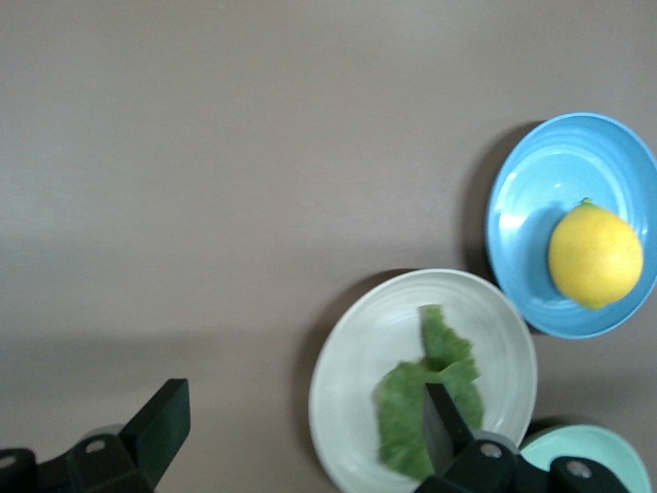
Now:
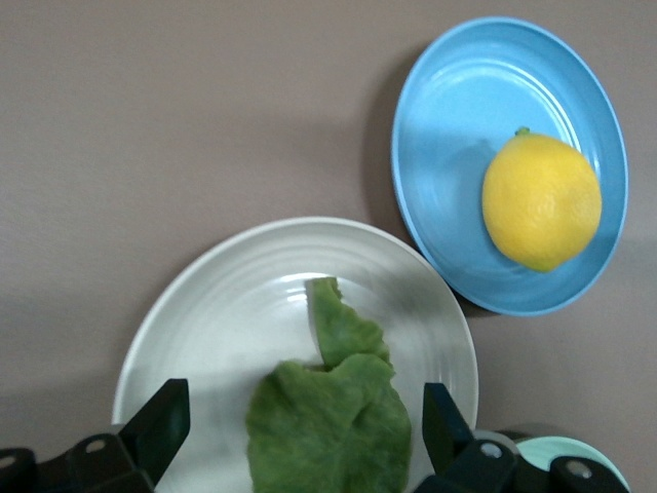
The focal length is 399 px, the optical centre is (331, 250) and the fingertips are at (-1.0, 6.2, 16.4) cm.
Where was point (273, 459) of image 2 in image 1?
[395, 425]
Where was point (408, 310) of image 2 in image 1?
[490, 331]
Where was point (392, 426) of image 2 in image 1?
[472, 409]
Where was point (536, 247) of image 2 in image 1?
[586, 292]
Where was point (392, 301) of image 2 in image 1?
[479, 323]
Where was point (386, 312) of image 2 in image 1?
[475, 331]
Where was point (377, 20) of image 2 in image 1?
[481, 111]
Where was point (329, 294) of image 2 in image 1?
[437, 318]
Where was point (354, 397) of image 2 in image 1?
[450, 389]
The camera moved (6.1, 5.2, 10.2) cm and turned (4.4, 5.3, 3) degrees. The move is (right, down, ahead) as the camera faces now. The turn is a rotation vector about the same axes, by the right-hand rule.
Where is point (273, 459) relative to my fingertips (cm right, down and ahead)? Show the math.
Match in image 1: (395, 425)
Lens distortion: small
Without the rotation = (395, 425) rotated by (-4.4, -5.3, -3) degrees = (369, 458)
Shift in x = 369 − 273 = 96 px
Pixels from centre = 369 − 331 = 38 px
Depth = (focal length × move right − pixels from centre × move ahead) / shift = (399 × 6.1 − 38 × 10.2) / 96 = (2433.9 − 387.6) / 96 = 2046.3 / 96 = 21.3 cm
Right of the camera = (x − centre x) × depth / focal length = (273 − 331) × 21.3 / 399 = -3.1 cm
Down from the camera = (y − centre y) × depth / focal length = (459 − 250) × 21.3 / 399 = 11.2 cm
Offset = (right, down, depth) − fingertips = (-3.1, 11.2, 21.3) − (-1.0, 6.2, 16.4) = (-2.1, 5.0, 4.9) cm
Between the fingers? no
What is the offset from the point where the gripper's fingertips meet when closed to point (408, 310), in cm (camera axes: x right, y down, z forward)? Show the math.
Match in image 1: (490, 331)
Lens distortion: small
Without the rotation = (490, 331) rotated by (-4.4, -5.3, -3) degrees = (456, 353)
Shift in x = 456 − 408 = 48 px
Pixels from centre = 456 − 331 = 125 px
Depth = (focal length × move right − pixels from centre × move ahead) / shift = (399 × 6.1 − 125 × 10.2) / 48 = (2433.9 − 1275) / 48 = 1158.9 / 48 = 24.1 cm
Right of the camera = (x − centre x) × depth / focal length = (408 − 331) × 24.1 / 399 = 4.7 cm
Down from the camera = (y − centre y) × depth / focal length = (310 − 250) × 24.1 / 399 = 3.6 cm
Offset = (right, down, depth) − fingertips = (4.7, 3.6, 24.1) − (-1.0, 6.2, 16.4) = (5.7, -2.6, 7.7) cm
Between the fingers? no
